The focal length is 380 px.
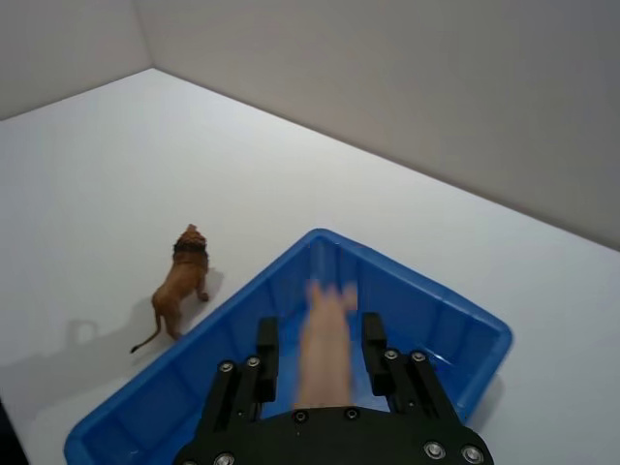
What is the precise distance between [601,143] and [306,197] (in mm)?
318

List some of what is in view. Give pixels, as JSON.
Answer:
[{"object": "pale pinkish doll", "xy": [325, 320]}]

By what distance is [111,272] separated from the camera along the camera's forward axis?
0.422m

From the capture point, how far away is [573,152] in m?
0.390

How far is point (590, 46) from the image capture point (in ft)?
1.096

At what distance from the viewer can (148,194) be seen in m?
0.526

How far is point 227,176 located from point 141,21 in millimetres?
530

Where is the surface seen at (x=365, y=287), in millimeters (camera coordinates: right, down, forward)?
(51, 48, 338)

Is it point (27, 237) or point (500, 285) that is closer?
point (500, 285)

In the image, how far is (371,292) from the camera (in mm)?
335

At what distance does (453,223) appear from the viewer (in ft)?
1.462

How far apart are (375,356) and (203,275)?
0.255m

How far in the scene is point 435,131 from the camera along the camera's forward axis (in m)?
0.489

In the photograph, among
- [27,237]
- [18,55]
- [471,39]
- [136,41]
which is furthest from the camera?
[136,41]

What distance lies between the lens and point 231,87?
0.736 metres

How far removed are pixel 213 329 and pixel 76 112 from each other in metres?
0.661

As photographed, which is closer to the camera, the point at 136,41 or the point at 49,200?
the point at 49,200

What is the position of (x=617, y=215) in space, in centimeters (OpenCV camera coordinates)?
(32.3, -1.8, 39.4)
